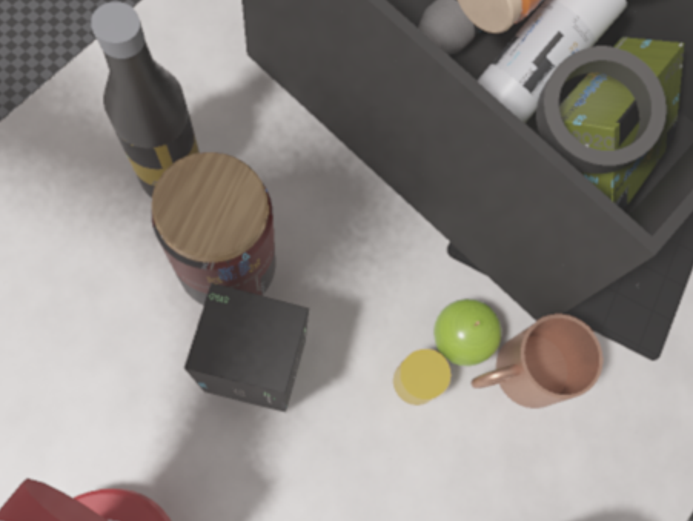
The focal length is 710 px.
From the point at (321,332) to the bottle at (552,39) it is 13 inches.
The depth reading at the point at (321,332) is 26 inches.
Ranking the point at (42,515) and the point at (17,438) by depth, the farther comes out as the point at (17,438).
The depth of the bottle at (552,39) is 25 inches.
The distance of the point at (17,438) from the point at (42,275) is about 6 inches.
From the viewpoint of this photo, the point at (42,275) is 26 inches away.
